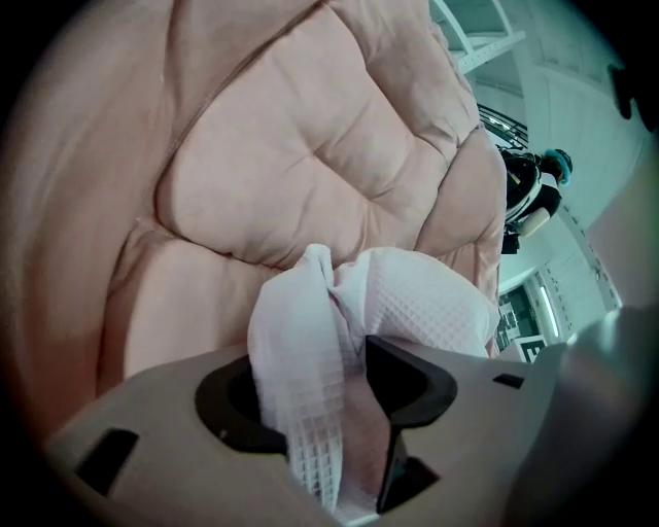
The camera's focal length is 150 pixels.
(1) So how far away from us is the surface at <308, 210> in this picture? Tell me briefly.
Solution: The camera is 0.148 metres from the surface at <308, 210>.
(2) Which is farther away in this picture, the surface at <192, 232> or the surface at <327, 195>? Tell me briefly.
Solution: Farther: the surface at <327, 195>
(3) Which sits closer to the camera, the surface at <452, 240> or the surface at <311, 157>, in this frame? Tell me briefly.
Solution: Should be the surface at <311, 157>.
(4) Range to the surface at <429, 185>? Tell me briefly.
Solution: I'd say 0.217 metres.
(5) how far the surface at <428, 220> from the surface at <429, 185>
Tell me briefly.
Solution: It's about 0.062 metres.
